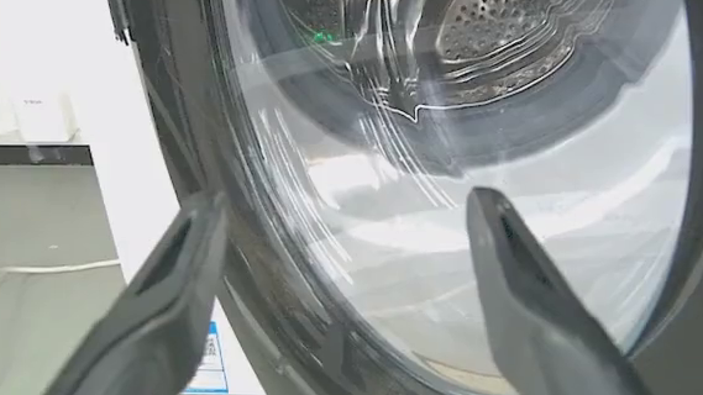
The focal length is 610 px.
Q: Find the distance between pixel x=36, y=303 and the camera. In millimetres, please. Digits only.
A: 842
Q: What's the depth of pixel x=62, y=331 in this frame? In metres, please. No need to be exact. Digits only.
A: 0.79
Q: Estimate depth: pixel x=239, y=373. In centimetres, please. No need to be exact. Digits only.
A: 64
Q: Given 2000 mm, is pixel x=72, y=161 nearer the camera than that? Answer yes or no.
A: yes
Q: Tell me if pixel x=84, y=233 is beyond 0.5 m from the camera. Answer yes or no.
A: yes
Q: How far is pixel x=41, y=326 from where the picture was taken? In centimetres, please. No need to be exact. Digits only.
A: 80
